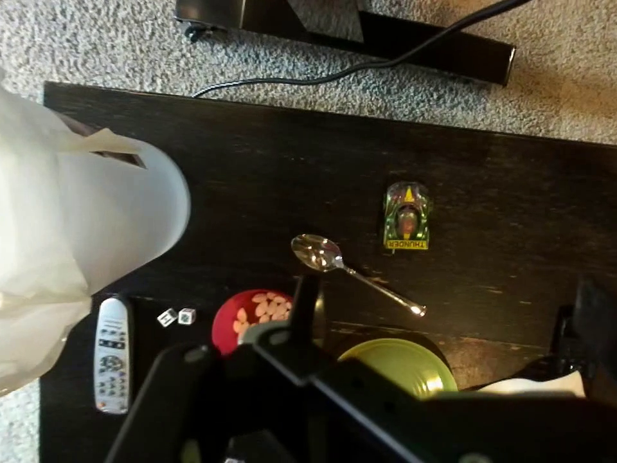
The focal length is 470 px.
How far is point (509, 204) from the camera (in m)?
0.590
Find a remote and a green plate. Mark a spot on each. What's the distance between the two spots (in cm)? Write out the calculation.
Remote: at (112, 338), depth ≈ 62.4 cm
Green plate: at (398, 357), depth ≈ 62.7 cm
Gap across the image ≈ 37.9 cm
Depth gap = 62.7 - 62.4 = 0.3 cm
Straight-line distance = sqrt(gap across the image^2 + depth gap^2) = sqrt(37.9^2 + 0.3^2) = 37.9 cm
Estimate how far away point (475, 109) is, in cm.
96.7
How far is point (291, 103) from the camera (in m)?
1.019
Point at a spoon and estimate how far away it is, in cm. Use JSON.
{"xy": [315, 249], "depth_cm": 59.7}
